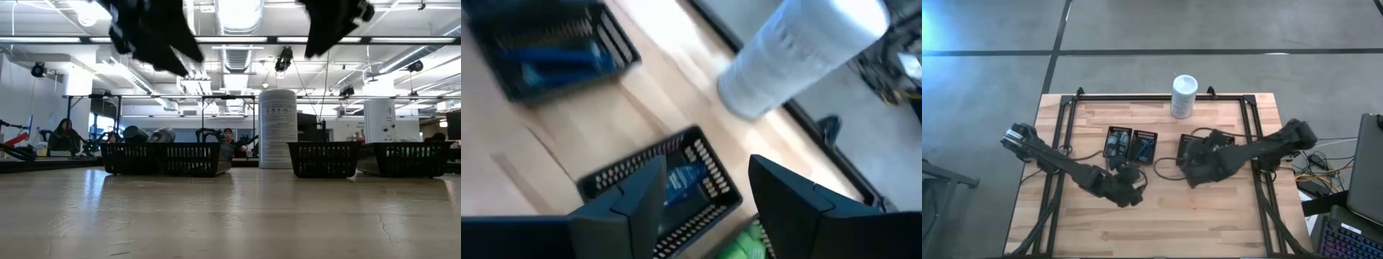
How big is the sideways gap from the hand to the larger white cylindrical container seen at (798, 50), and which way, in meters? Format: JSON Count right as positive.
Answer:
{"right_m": 0.113}
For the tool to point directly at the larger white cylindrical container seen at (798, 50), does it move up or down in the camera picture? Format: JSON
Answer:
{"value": "up"}
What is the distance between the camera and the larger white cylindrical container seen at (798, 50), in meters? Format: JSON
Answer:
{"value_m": 0.268}
